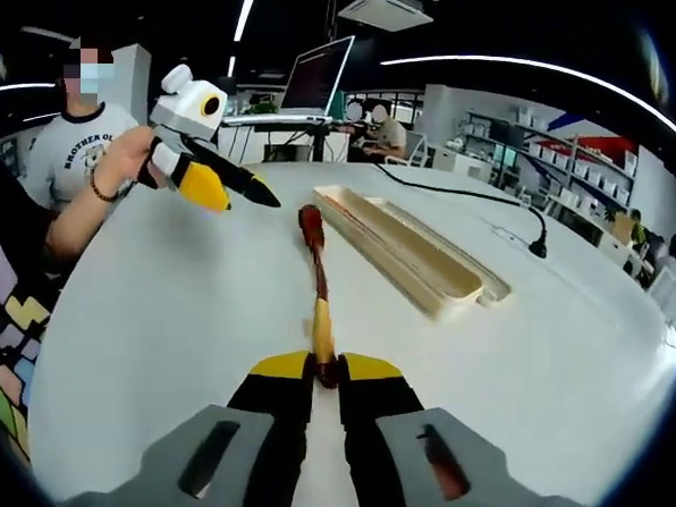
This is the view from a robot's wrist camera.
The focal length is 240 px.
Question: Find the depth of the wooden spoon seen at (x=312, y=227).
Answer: Approximately 8.7 inches.

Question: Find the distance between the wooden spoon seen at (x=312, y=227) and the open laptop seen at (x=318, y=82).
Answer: Approximately 21.1 inches.

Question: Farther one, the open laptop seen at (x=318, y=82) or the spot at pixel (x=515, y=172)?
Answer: The spot at pixel (x=515, y=172).

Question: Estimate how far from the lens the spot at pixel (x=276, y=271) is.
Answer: Approximately 7.4 inches.

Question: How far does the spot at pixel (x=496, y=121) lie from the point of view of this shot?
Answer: Approximately 106.6 inches.

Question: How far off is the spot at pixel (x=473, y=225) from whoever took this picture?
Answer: Approximately 13.9 inches.

